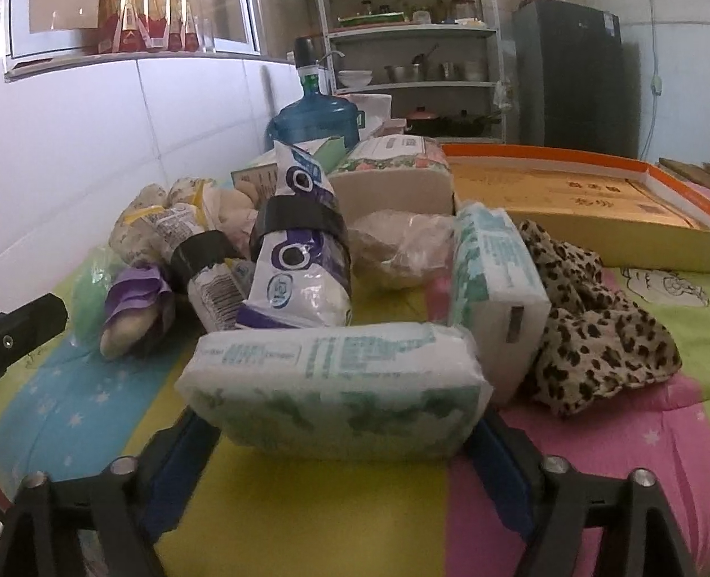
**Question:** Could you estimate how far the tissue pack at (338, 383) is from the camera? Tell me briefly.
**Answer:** The depth is 3.0 in.

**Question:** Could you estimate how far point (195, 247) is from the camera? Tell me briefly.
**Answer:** The depth is 6.2 in.

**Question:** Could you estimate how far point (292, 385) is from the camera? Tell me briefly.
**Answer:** The depth is 3.0 in.

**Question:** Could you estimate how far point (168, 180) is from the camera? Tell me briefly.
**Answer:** The depth is 20.5 in.

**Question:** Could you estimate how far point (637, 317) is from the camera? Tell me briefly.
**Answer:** The depth is 4.2 in.

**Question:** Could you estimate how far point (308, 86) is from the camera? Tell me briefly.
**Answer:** The depth is 36.2 in.

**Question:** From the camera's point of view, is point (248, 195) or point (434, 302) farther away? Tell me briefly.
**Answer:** Point (248, 195), I'd say.

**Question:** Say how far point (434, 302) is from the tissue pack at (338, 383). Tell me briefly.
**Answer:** About 4.4 in.

